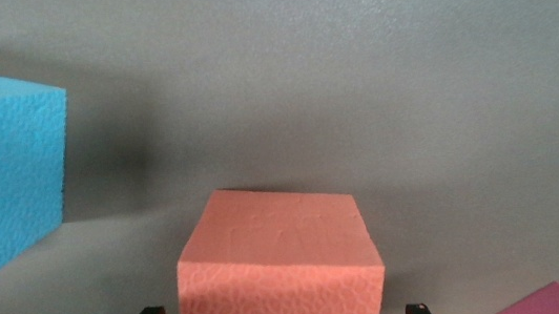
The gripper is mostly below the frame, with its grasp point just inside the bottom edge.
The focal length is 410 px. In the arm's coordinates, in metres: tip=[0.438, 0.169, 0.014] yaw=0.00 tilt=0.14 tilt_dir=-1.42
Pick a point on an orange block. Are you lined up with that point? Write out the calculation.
Orange block: pixel (278, 313)
Spot straight below the gripper: (286, 310)
Error right in the picture: about 0.000 m
Error up in the picture: about 0.027 m
Picture right, in the arm's axes = (cos(yaw), sin(yaw)) = (cos(0.00), sin(0.00)) = (1.000, 0.000)
Picture up, in the arm's axes = (-sin(yaw), cos(yaw)) = (0.000, 1.000)
Move = error right * picture right + error up * picture up = 0.000 * (1.000, 0.000) + 0.027 * (0.000, 1.000) = (0.000, 0.027) m
Target = tip + move = (0.438, 0.169) + (0.000, 0.027) = (0.438, 0.196) m
Distance to move = sqrt(0.000^2 + 0.027^2) = 0.027 m
Lined up (within 0.02 m)? 0.027 >= 0.02, so no
